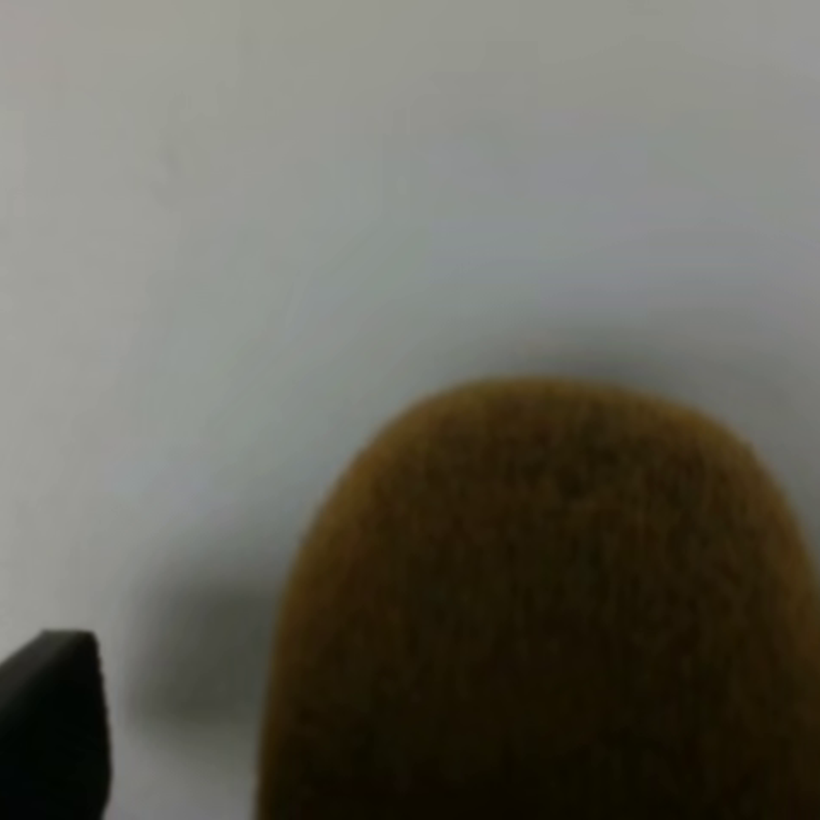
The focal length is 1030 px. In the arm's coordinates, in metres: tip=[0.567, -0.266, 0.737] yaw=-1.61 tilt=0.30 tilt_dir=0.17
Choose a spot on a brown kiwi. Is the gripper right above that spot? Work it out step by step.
Brown kiwi: pixel (549, 597)
Where the gripper would land: (467, 682)
Gap right in the picture ≈ 0.007 m
Gap up in the picture ≈ 0.018 m
Picture right, in the arm's axes = (cos(yaw), sin(yaw)) = (cos(-1.61), sin(-1.61)) = (-0.039, -0.999)
Picture up, in the arm's axes = (-sin(yaw), cos(yaw)) = (0.999, -0.039)
Move = gap right × picture right + gap up × picture up = 0.007 × (-0.039, -0.999) + 0.018 × (0.999, -0.039) = (0.018, -0.008) m
New position = tip + move = (0.567, -0.266) + (0.018, -0.008) = (0.585, -0.274) m
Distance to move = √(0.018² + (-0.008)²) = 0.01970 m
Lined up (within 0.02 m)? 0.01970 < 0.02, so yes
